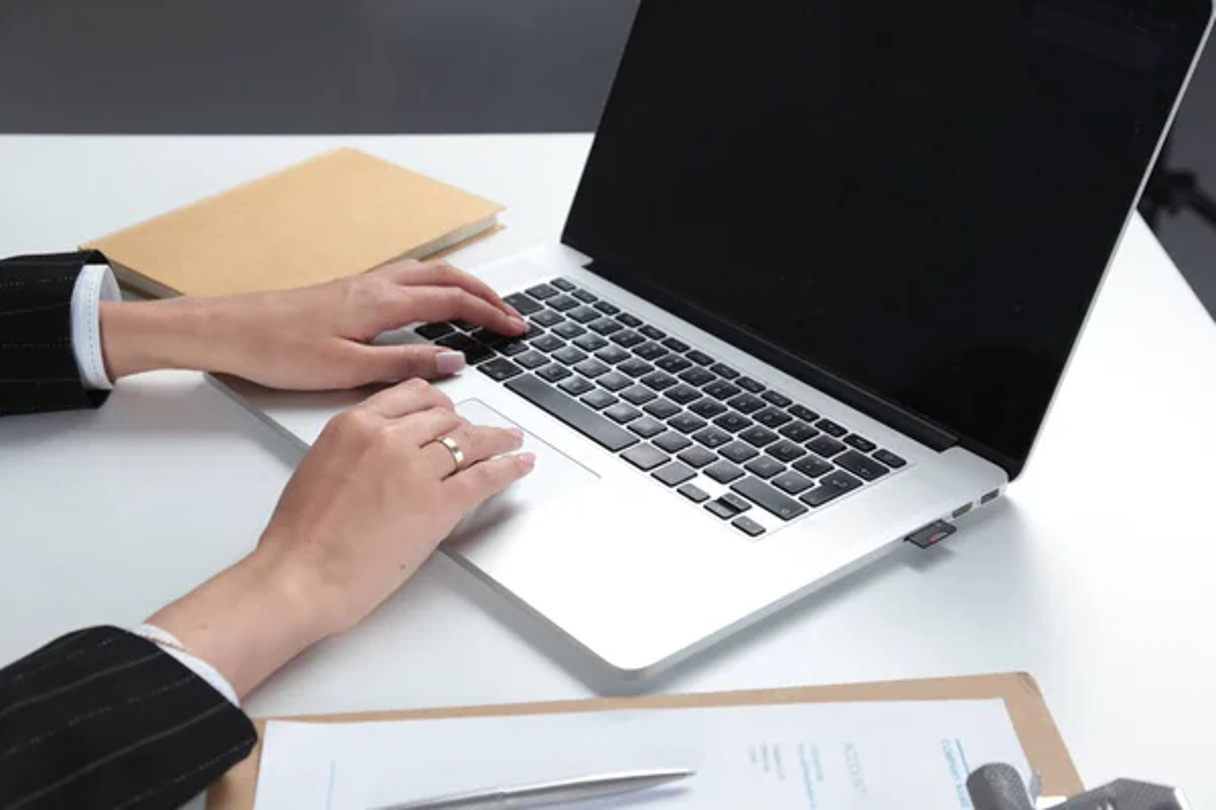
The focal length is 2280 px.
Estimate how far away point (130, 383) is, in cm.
120.6
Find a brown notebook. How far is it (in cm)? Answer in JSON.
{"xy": [296, 229], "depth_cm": 134.6}
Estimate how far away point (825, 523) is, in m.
1.063
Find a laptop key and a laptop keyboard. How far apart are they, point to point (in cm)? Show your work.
Laptop key: at (572, 414), depth: about 114.8 cm
Laptop keyboard: at (671, 408), depth: about 115.0 cm
Gap in the image plane: about 5.0 cm
Depth gap = 115.0 - 114.8 = 0.2 cm
Distance = sqrt(gap in the image plane^2 + depth gap^2) = sqrt(5.0^2 + 0.2^2) = 5.0 cm
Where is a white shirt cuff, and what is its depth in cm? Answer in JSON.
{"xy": [92, 322], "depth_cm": 119.1}
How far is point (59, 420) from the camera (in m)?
1.169
